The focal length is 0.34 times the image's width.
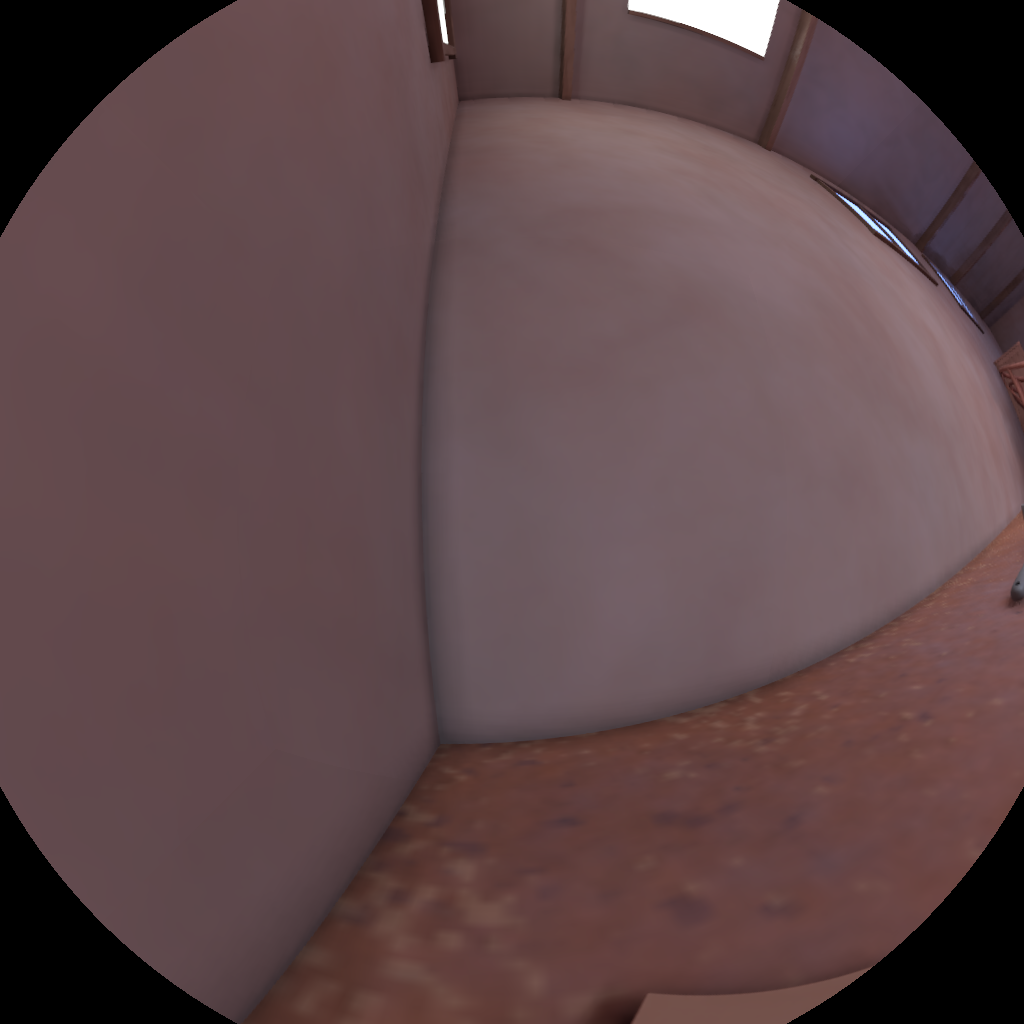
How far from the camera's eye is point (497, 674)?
0.326 m

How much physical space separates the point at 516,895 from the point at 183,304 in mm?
267

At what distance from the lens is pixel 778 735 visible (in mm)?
186

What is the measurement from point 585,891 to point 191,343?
266mm

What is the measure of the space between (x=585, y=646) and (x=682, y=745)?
141 mm

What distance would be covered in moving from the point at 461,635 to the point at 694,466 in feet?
1.074

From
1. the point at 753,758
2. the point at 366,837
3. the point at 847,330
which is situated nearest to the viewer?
the point at 366,837

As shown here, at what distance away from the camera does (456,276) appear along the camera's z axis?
475 mm

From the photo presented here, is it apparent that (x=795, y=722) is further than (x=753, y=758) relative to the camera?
Yes

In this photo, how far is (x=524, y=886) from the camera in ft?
0.322

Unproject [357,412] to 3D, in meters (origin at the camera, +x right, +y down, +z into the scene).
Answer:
(-0.104, -0.067, 0.213)

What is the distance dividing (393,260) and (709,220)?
0.811 meters

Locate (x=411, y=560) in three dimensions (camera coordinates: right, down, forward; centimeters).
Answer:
(-9.3, 4.5, 31.5)

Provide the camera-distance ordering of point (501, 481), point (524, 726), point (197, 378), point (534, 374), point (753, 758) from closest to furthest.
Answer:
1. point (197, 378)
2. point (753, 758)
3. point (524, 726)
4. point (501, 481)
5. point (534, 374)

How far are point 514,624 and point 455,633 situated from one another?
0.199ft

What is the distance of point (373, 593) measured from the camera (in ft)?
0.713

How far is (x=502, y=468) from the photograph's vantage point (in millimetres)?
383

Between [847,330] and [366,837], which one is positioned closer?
[366,837]

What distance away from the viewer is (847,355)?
0.442 metres

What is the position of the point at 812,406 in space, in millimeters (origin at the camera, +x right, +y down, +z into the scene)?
(490, -172, 404)

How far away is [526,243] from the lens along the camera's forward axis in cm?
49.9

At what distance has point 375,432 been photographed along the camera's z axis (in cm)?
24.7
